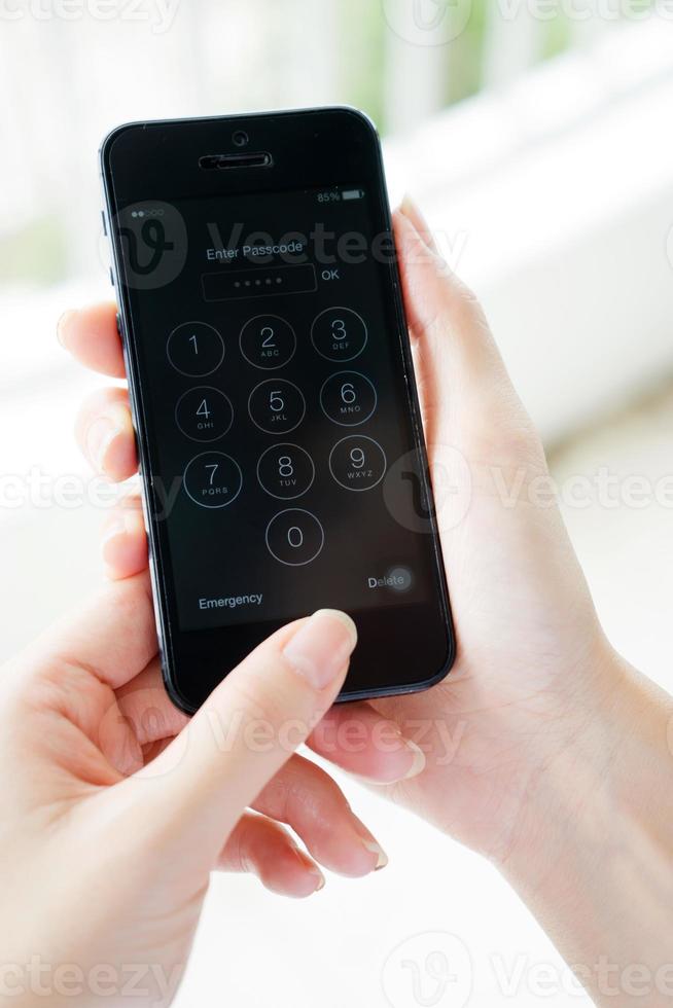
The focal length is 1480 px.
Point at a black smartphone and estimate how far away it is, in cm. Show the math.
Position in the image: (274, 392)
Opposite edges: (224, 116), (340, 696)
Apparent size = √((340 - 224)² + (696 - 116)²) = 591 px
True size ≈ 12.3 cm
Distance = focal length · true size / apparent size = 1480 · 12.3 / 591 = 30.8 cm
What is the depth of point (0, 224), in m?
0.371
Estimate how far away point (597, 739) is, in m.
0.321
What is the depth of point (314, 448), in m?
0.309
